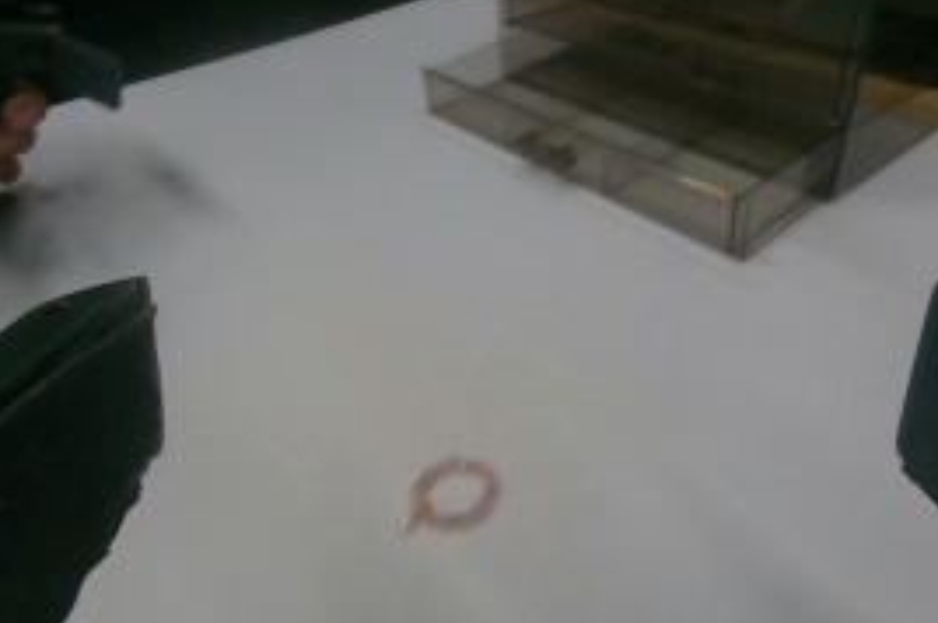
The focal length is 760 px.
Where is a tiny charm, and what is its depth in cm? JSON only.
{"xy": [449, 519], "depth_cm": 23.2}
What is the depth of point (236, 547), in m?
0.231
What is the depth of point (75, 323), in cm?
7.6
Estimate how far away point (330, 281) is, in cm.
33.7
